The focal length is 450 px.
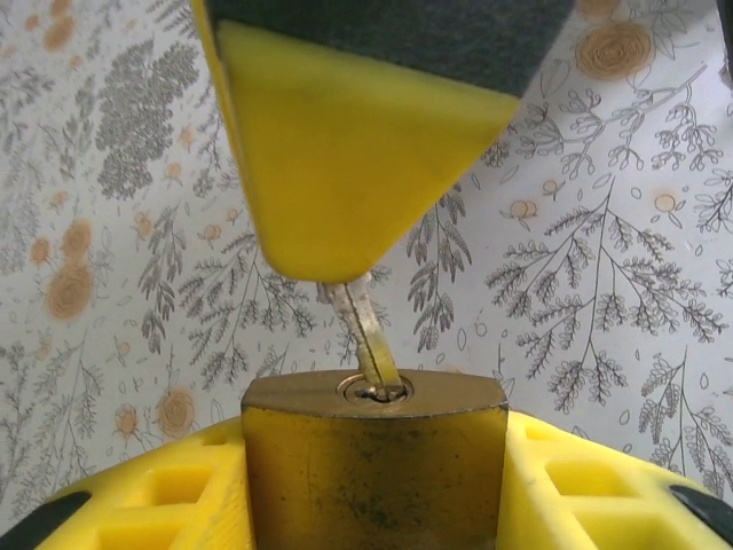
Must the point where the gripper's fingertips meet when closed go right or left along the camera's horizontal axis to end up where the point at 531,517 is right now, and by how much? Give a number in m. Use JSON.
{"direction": "right", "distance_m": 0.020}

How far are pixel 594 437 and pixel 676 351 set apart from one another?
0.054 m

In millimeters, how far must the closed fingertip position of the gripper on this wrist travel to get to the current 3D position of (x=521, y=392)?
145

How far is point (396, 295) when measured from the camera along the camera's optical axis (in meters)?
0.251

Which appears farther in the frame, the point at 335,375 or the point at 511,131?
the point at 511,131

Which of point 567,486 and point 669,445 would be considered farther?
point 669,445

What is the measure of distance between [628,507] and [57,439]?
0.355m

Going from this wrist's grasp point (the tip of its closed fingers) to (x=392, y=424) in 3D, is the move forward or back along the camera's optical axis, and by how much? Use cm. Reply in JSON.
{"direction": "back", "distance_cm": 2.0}

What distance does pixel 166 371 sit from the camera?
28.6 centimetres

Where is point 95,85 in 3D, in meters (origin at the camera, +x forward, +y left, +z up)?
(0.395, 0.246, 0.170)

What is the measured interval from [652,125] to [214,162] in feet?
0.908

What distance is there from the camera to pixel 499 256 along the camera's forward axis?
0.239 metres

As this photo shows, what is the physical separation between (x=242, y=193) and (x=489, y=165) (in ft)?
0.542

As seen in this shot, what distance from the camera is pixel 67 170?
37.6 cm

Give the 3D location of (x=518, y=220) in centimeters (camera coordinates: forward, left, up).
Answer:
(24.1, -8.0, 3.0)

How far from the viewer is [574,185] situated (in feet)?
0.776

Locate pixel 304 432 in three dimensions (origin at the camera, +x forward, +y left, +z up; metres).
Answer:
(0.073, 0.011, -0.026)

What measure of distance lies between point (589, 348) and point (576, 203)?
0.250 ft

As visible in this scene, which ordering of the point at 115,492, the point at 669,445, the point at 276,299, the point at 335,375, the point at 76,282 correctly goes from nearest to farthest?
the point at 115,492, the point at 335,375, the point at 669,445, the point at 276,299, the point at 76,282

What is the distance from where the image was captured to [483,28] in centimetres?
4.9

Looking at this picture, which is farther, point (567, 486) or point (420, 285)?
point (420, 285)

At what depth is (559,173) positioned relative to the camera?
241mm

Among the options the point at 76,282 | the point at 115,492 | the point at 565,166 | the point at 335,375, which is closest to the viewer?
the point at 115,492

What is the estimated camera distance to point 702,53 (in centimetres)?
23.4

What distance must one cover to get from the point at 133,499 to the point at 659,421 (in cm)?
21.2

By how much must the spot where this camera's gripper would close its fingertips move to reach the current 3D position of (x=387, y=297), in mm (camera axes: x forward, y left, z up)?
(159, -8, 22)

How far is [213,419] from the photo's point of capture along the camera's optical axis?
0.266 metres
